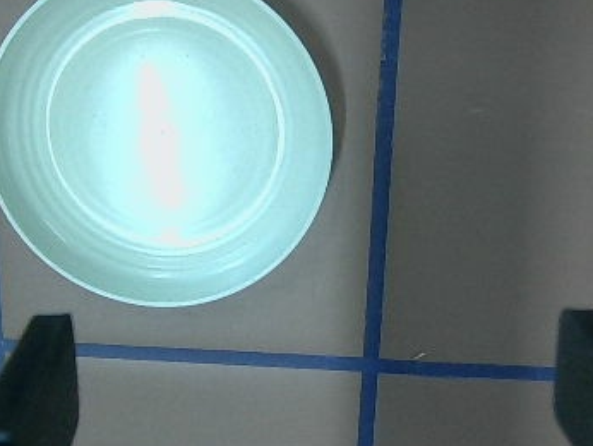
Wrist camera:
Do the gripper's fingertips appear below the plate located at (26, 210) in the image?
yes
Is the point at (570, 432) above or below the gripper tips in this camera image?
below
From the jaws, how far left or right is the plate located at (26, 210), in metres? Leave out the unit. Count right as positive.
-0.152
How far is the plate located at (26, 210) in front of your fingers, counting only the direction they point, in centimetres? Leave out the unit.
29.5
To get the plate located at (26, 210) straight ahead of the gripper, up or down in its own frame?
down
